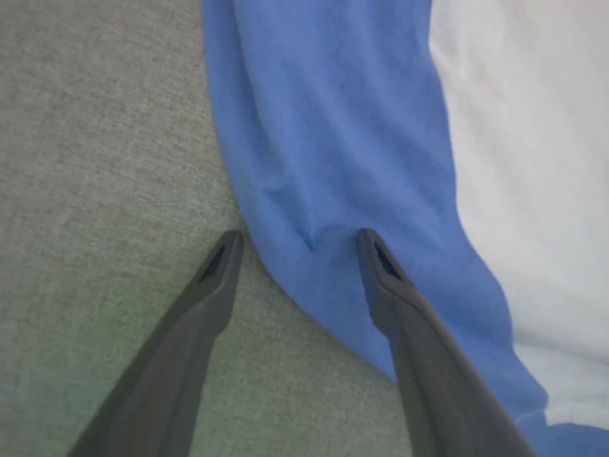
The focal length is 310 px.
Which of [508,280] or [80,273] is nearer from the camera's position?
[80,273]

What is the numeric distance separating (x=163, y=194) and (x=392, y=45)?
0.101 meters

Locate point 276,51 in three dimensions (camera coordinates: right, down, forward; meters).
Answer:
(-0.010, -0.060, 0.102)

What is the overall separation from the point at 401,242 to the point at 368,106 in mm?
51

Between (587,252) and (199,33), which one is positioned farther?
(587,252)

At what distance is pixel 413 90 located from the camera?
0.386 ft

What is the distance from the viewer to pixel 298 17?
106mm

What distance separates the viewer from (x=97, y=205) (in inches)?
3.86

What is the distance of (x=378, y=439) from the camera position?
12.4 cm

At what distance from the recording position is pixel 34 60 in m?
0.093

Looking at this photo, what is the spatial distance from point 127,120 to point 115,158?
0.046 feet

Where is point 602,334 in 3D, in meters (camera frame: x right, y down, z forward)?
(0.137, 0.049, 0.145)

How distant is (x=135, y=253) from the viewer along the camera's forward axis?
0.101 m

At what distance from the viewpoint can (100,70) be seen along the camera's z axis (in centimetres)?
10.0

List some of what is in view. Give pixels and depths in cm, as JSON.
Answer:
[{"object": "blue cloth", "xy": [327, 127], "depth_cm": 10.7}]

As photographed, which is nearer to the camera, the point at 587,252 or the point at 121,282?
the point at 121,282

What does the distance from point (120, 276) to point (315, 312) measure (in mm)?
66

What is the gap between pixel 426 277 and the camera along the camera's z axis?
0.384ft
